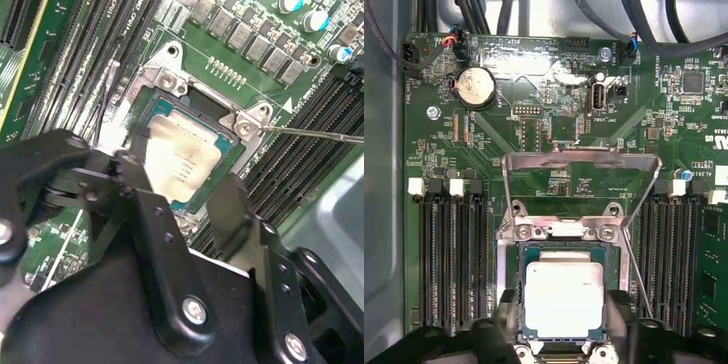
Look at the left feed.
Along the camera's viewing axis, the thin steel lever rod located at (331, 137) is 11.8 cm out.
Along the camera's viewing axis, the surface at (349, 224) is 16.7 cm out.
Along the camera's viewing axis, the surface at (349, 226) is 16.7 cm out.
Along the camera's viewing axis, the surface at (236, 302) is 8.2 cm out.
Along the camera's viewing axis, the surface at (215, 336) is 6.3 cm out.
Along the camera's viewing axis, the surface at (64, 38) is 13.8 cm out.
